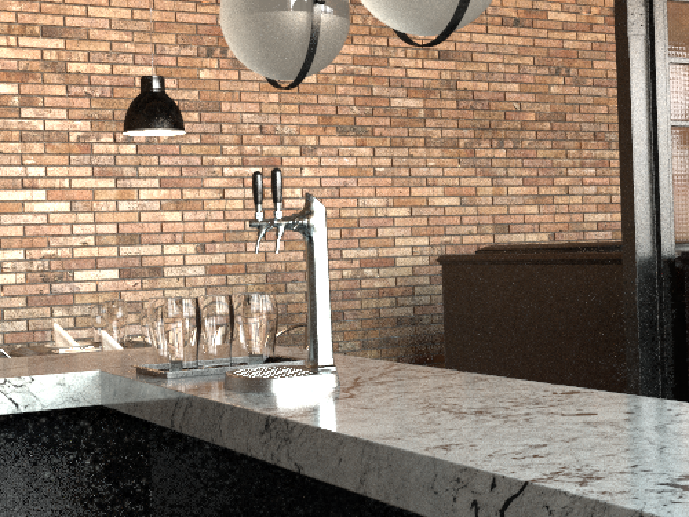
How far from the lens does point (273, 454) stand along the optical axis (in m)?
2.50

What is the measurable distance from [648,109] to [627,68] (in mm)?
231

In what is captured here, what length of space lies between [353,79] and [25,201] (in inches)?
95.7

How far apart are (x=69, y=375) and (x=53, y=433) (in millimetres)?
274

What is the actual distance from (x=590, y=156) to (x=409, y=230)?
69.7 inches

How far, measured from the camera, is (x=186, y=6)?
8.15m

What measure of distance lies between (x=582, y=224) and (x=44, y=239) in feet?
13.7

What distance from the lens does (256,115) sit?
27.4 ft

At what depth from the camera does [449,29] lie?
2.50 metres

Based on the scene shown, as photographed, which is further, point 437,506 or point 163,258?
point 163,258

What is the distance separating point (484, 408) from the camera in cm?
245

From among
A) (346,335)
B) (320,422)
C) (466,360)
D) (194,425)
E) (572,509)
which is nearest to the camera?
(572,509)

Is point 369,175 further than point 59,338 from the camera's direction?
Yes

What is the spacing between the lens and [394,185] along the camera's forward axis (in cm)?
884

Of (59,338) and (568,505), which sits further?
(59,338)

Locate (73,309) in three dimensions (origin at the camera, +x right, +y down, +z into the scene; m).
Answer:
(-1.68, 0.32, 7.82)

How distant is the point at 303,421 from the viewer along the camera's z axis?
2396 millimetres

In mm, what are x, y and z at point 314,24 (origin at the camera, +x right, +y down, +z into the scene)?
(-72, -584, 3061)

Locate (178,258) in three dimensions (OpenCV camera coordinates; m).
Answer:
(-1.08, 0.00, 8.12)

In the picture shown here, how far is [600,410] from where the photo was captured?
2.36m

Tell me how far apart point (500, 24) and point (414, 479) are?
7.66 metres

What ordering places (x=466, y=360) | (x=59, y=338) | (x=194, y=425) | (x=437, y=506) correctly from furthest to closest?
(x=466, y=360), (x=59, y=338), (x=194, y=425), (x=437, y=506)

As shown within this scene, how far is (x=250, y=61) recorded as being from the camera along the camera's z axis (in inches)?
125
